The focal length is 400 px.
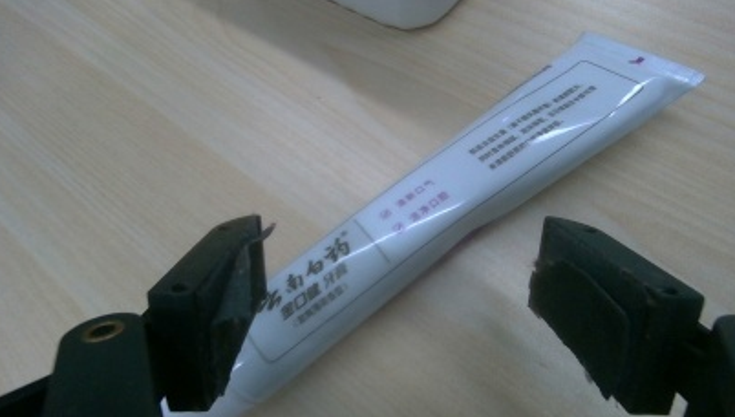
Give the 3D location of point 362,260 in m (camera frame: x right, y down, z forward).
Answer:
(-0.001, 0.015, 0.116)

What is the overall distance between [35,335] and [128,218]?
0.183 feet

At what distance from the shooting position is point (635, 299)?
6.6 cm

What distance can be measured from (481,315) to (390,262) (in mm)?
42

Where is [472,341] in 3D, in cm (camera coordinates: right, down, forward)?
(3.5, 4.4, 13.2)

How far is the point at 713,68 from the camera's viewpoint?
156 millimetres

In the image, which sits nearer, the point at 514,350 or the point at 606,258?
the point at 606,258

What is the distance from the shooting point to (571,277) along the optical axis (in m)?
0.08

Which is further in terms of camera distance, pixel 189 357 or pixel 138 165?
pixel 138 165

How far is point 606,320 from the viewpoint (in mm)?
71

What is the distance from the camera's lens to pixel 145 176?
17.3cm

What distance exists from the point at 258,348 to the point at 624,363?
0.288 ft

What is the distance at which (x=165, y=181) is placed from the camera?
17.0 centimetres

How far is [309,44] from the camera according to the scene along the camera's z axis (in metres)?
0.19

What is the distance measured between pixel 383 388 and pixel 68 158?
17.4 cm

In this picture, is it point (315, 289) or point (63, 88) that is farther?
point (63, 88)

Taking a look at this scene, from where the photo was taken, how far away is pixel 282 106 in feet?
0.58

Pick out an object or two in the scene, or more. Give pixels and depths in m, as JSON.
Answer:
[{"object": "toothpaste tube", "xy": [452, 203], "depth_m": 0.121}]
